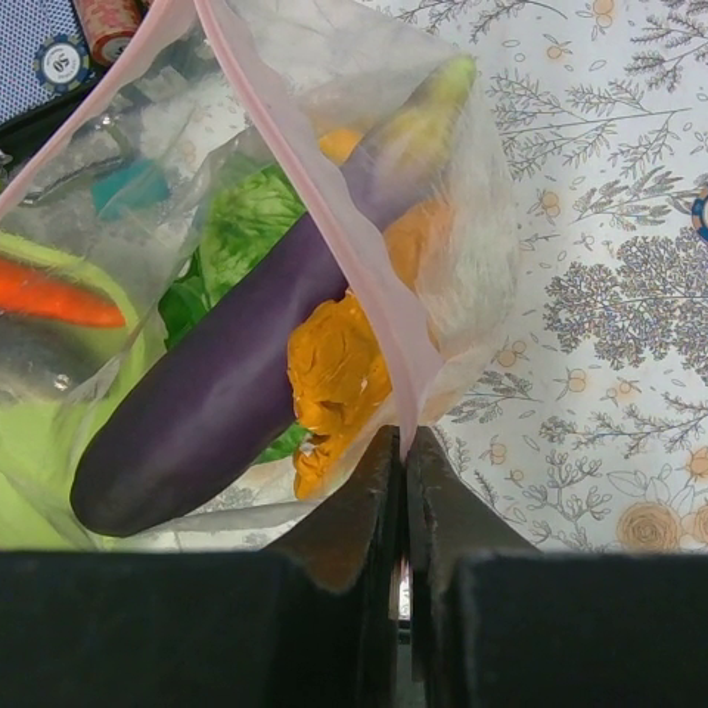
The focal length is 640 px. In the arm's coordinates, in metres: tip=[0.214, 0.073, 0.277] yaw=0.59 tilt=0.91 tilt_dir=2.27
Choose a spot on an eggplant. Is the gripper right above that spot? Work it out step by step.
Eggplant: pixel (205, 412)
Spot straight below the gripper: (471, 400)
Error right in the picture ≈ -0.069 m
Error up in the picture ≈ 0.004 m
Picture right, in the arm's axes = (cos(yaw), sin(yaw)) = (cos(0.59), sin(0.59)) = (0.831, 0.556)
Picture up, in the arm's axes = (-sin(yaw), cos(yaw)) = (-0.556, 0.831)
Move = error right × picture right + error up × picture up = -0.069 × (0.831, 0.556) + 0.004 × (-0.556, 0.831) = (-0.060, -0.035) m
New position = tip + move = (0.214, 0.073) + (-0.060, -0.035) = (0.154, 0.038) m
Distance to move = √((-0.060)² + (-0.035)²) = 0.069 m
Lined up (within 0.02 m)? 0.069 ≥ 0.02, so no
